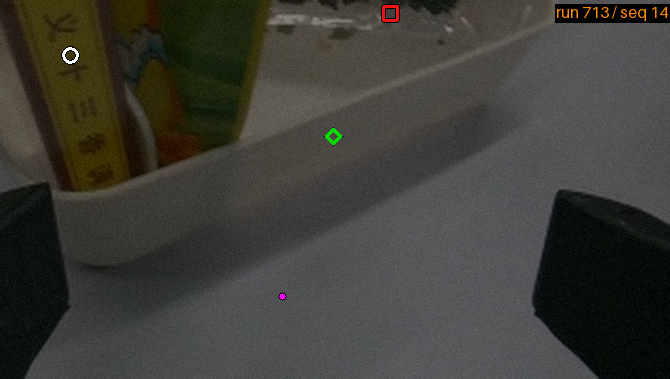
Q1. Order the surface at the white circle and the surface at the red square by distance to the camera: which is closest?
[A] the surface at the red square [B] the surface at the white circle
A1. B

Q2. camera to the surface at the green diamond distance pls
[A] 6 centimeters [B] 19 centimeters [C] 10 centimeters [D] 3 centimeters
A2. B

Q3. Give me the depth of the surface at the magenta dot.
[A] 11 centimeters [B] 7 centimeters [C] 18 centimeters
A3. C

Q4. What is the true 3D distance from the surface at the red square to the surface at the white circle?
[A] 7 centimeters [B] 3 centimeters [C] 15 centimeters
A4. C

